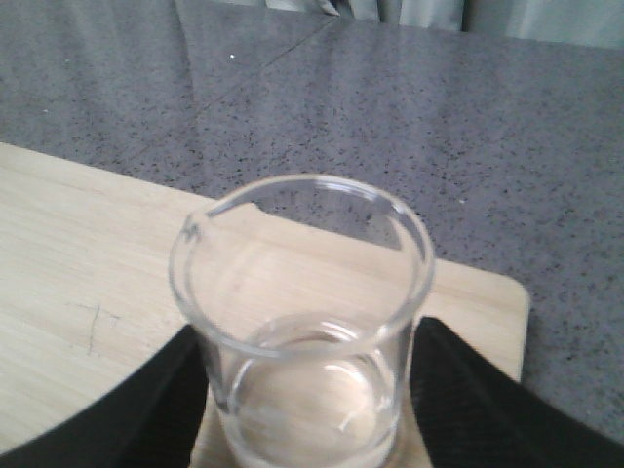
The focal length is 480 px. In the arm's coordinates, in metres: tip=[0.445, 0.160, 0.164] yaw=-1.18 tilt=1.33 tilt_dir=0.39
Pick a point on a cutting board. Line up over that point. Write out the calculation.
Cutting board: at (88, 233)
Going straight down, the gripper lands at: (320, 398)
Gap right in the image ~ -0.089 m
Gap up in the image ~ 0.077 m
Image right, in the arm's axes = (cos(yaw), sin(yaw)) = (cos(-1.18), sin(-1.18)) = (0.381, -0.925)
Image up, in the arm's axes = (-sin(yaw), cos(yaw)) = (0.925, 0.381)
Move = gap right * image right + gap up * image up = -0.089 * (0.381, -0.925) + 0.077 * (0.925, 0.381) = (0.037, 0.112) m
New position = tip + move = (0.445, 0.160) + (0.037, 0.112) = (0.482, 0.272) m
Length of the move = sqrt(0.037**2 + 0.112**2) = 0.118 m
Already lined up (within 0.02 m)? 0.118 >= 0.02, so no
